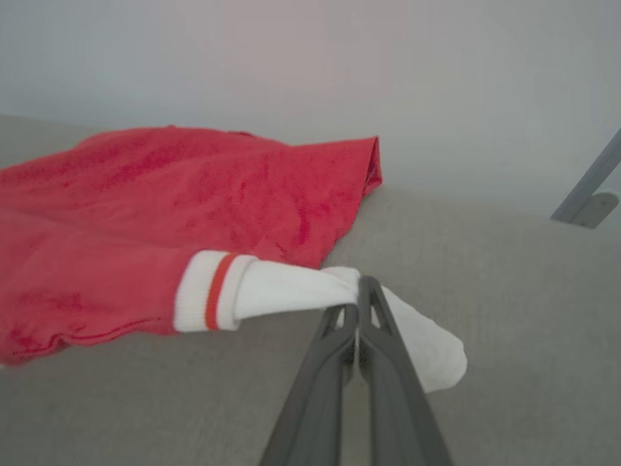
Distance of pixel (536, 345) from the lens?
[1] 0.124 meters [2] 0.229 meters

2

Which is more close to camera, pixel (46, 391) or pixel (140, 110)?
[1] pixel (140, 110) [2] pixel (46, 391)

2

Find the distance between pixel (395, 256) and the camera.
[1] 1.280 meters [2] 0.603 meters [3] 0.134 meters [4] 0.284 meters

4

How far do you reckon pixel (536, 345) is from pixel (465, 428)?
[1] 0.091 meters [2] 0.022 meters [3] 0.045 meters

1

i need the depth for pixel (465, 428)
[1] 0.198 meters [2] 0.348 meters

1

please estimate depth for pixel (409, 239)
[1] 0.433 meters [2] 0.298 meters

2

What's the depth of pixel (440, 43) in this frame?
[1] 0.307 meters [2] 0.160 meters [3] 0.591 meters

1

